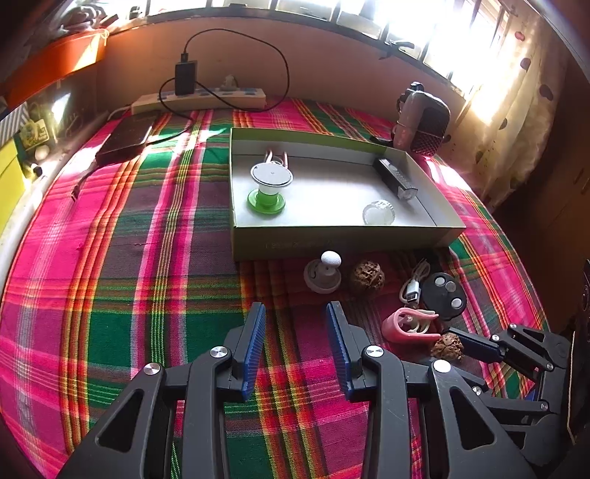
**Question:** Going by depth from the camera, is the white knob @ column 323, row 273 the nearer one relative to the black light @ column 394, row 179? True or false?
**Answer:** true

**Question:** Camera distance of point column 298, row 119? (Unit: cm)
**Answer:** Roughly 35.6 centimetres.

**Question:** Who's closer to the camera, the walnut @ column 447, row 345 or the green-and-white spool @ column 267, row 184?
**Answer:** The nearer one is the walnut.

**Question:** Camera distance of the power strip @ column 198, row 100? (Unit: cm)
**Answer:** The power strip @ column 198, row 100 sits about 31.0 centimetres away.

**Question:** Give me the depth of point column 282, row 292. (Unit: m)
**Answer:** Around 0.152 metres.

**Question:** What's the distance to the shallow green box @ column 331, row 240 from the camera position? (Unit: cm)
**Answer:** Maybe 16.0 centimetres.

